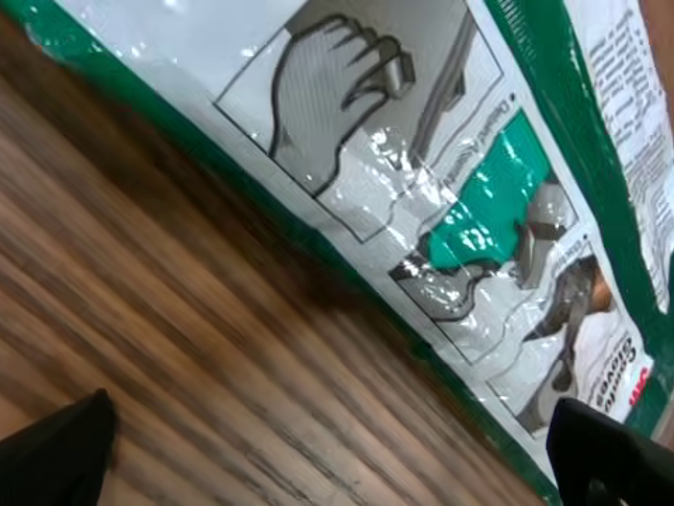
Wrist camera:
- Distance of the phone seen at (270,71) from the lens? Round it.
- I can't answer that: there isn't a phone in the photo.
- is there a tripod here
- no
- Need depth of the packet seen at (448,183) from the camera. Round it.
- Roughly 10 centimeters.
